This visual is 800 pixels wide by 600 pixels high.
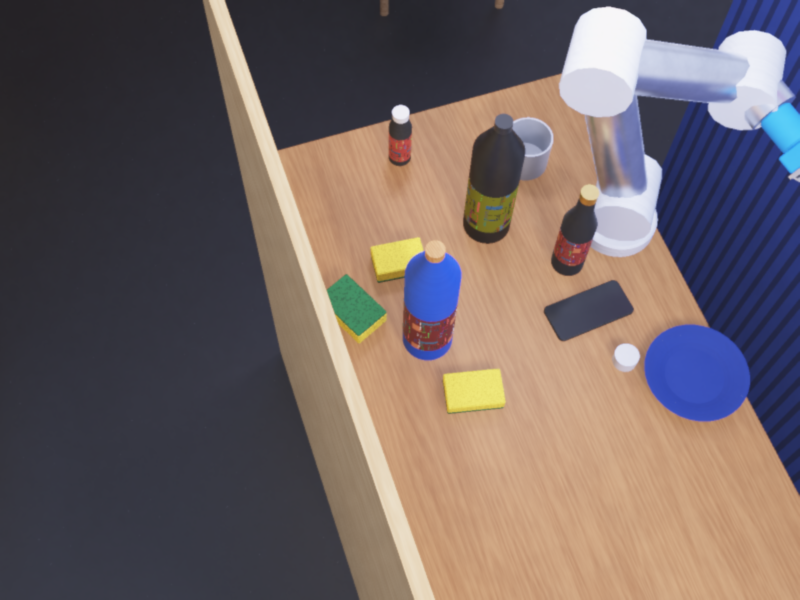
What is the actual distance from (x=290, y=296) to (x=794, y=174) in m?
0.84

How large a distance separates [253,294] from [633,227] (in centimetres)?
135.1

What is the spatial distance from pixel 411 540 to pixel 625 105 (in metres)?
0.76

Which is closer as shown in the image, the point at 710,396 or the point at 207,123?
the point at 710,396

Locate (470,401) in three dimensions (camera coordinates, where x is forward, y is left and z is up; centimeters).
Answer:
(169.4, -11.8, -17.0)

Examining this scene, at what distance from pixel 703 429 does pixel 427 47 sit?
190.6 centimetres

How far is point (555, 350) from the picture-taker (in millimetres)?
1768

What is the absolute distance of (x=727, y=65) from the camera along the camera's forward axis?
5.251 feet

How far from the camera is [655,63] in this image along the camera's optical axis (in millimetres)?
1523

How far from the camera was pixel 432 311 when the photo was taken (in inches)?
62.41

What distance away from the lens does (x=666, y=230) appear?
2.65 metres

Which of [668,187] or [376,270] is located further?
[668,187]

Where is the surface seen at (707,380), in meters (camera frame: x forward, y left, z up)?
(1.743, -0.529, -0.138)

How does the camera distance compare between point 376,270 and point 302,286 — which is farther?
point 376,270

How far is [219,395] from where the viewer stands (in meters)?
2.70

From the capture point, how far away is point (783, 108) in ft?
5.37

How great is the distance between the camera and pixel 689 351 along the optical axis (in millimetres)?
1767
